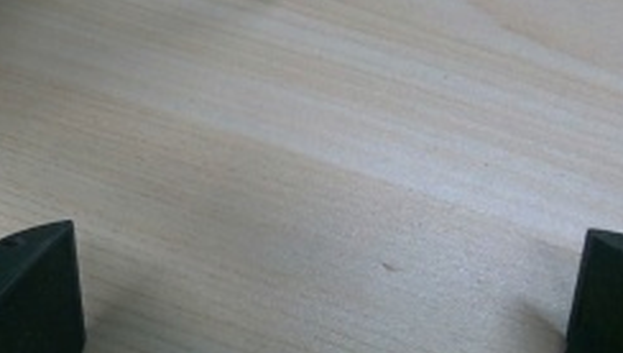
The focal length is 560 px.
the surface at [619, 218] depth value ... 11.5 cm.
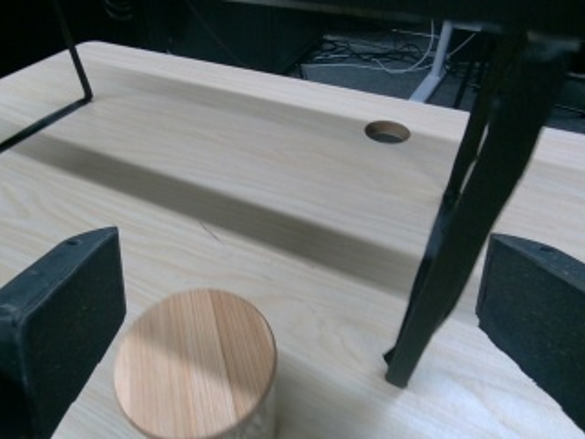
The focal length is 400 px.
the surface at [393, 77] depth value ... 196.1 cm.
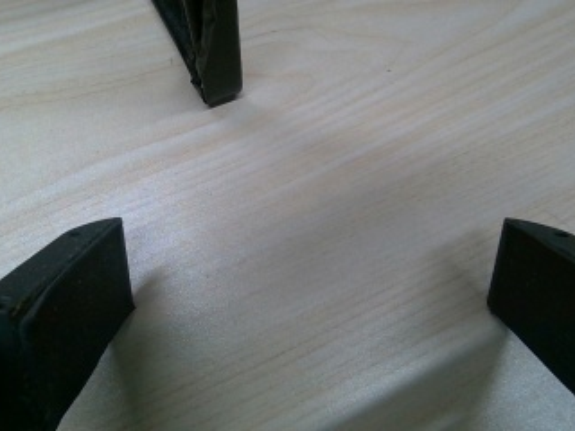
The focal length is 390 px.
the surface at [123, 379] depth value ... 9.1 cm.
